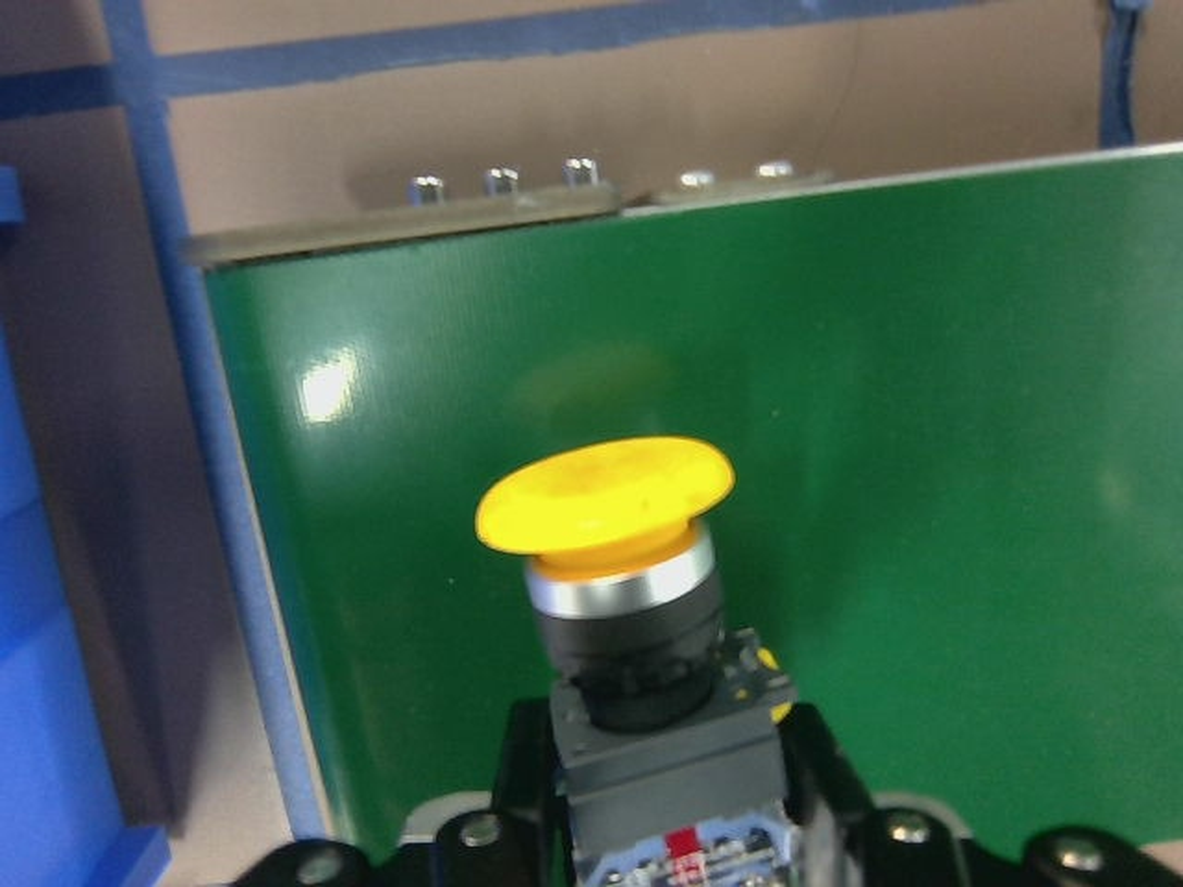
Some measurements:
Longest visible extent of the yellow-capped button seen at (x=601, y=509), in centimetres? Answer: 4.4 cm
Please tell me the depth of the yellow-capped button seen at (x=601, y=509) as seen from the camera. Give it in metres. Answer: 0.133 m
